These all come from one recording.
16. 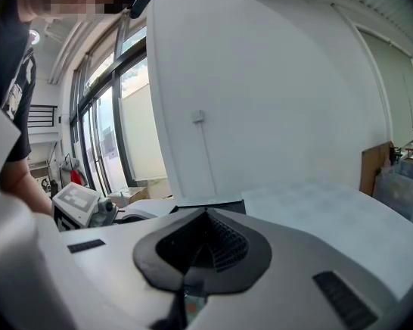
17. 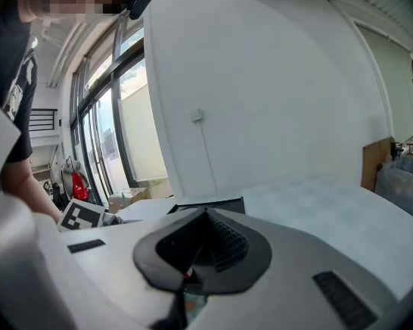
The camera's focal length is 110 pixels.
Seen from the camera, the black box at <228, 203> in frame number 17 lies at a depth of 13 in.
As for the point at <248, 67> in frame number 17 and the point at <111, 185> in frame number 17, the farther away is the point at <111, 185> in frame number 17.
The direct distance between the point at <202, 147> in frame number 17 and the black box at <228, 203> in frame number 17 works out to 22 in.
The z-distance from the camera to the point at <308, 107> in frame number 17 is 22 in.
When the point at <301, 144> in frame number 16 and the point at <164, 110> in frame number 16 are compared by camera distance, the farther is the point at <164, 110> in frame number 16.
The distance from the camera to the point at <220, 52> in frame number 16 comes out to 25 in.
